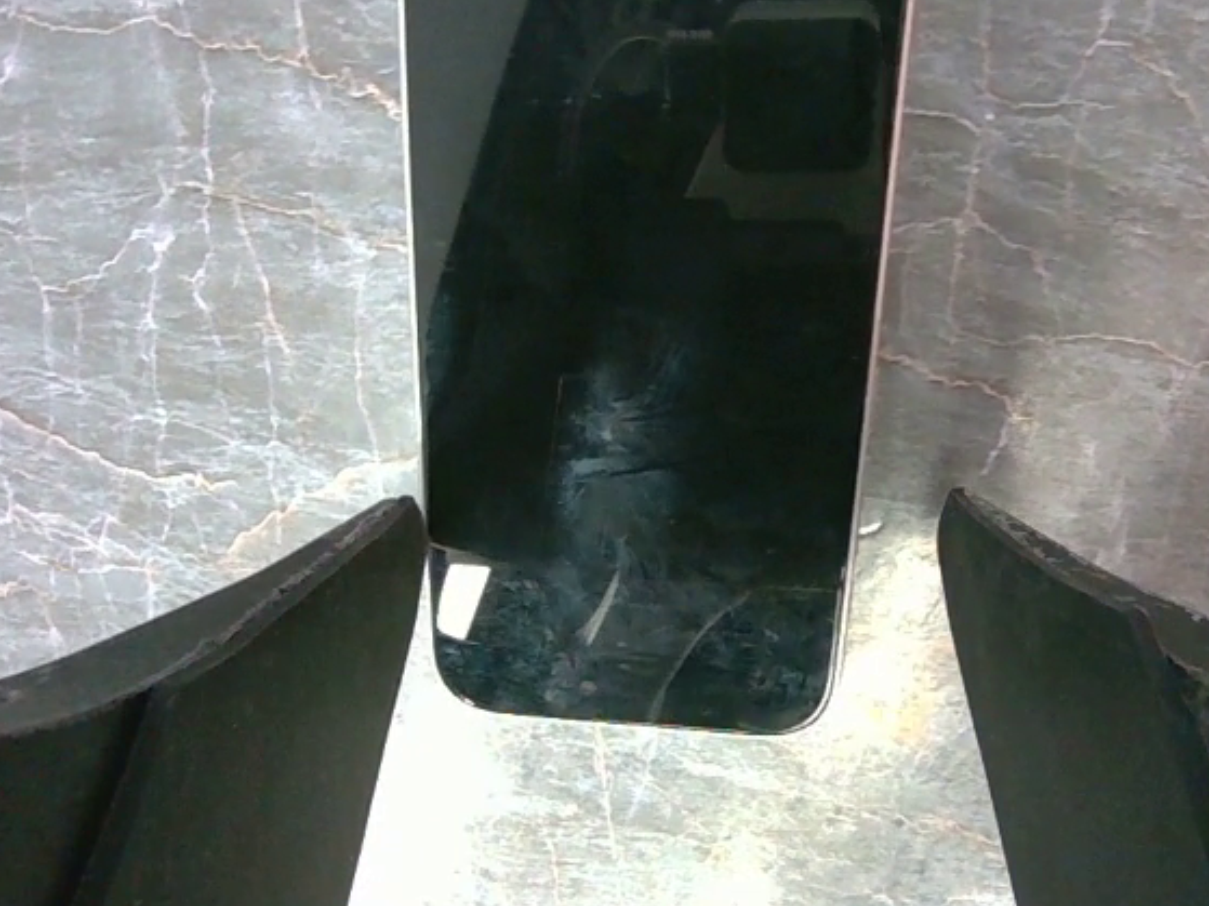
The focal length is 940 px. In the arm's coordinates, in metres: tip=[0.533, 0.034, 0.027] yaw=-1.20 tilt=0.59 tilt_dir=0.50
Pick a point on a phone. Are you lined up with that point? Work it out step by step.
Phone: at (649, 312)
Going straight down, the gripper lands at: (684, 509)
Gap right in the picture: about -0.005 m
Gap up in the picture: about 0.032 m
Picture right, in the arm's axes = (cos(yaw), sin(yaw)) = (cos(-1.20), sin(-1.20)) = (0.362, -0.932)
Picture up, in the arm's axes = (-sin(yaw), cos(yaw)) = (0.932, 0.362)
Move = gap right * picture right + gap up * picture up = -0.005 * (0.362, -0.932) + 0.032 * (0.932, 0.362) = (0.028, 0.016) m
New position = tip + move = (0.533, 0.034) + (0.028, 0.016) = (0.561, 0.050) m
Length of the move = sqrt(0.028^2 + 0.016^2) = 0.032 m
Lined up (within 0.02 m)? 0.032 >= 0.02, so no
